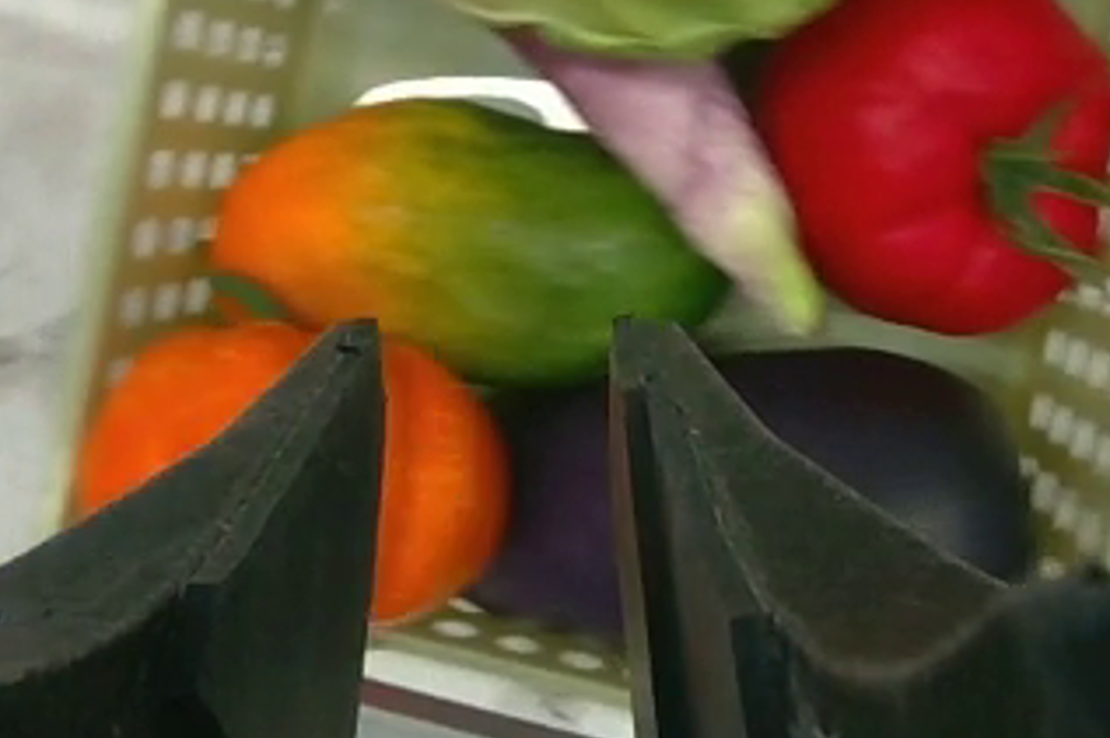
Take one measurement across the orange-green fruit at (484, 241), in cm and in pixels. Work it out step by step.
Real size ≈ 10.5 cm
Opposite edges: (250, 164), (705, 315)
Size in the image = sqrt((705 - 250)^2 + (315 - 164)^2) = 479 px
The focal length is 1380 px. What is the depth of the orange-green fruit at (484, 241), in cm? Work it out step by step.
Depth = focal length * real size / size in the image = 1380 * 10.5 / 479 = 30.3 cm
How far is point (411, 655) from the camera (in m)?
0.350
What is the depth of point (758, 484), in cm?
9.6
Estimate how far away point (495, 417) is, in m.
0.291
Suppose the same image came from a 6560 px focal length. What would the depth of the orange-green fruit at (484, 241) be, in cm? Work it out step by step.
Depth = focal length * real size / size in the image = 6560 * 10.5 / 479 = 143.8 cm
